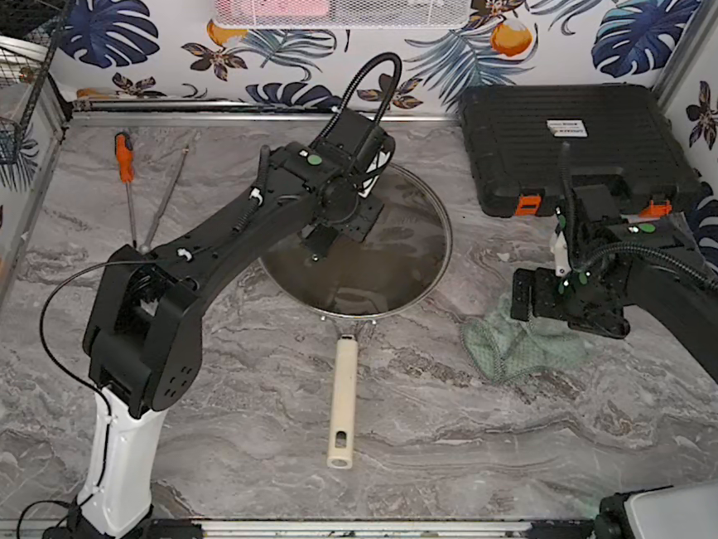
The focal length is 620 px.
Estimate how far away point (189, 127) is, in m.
1.228
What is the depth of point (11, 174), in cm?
111.6
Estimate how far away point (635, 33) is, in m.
1.113
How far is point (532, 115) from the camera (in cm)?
117.0
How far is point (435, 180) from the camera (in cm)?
116.2
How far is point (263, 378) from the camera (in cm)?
91.0
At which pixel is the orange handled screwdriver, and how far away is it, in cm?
(123, 150), 116.0 cm
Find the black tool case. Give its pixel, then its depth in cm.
(587, 148), 111.4 cm
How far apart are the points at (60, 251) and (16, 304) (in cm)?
10.8
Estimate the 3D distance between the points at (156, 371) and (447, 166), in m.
0.785
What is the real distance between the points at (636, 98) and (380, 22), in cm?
58.8
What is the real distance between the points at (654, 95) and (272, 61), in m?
0.737
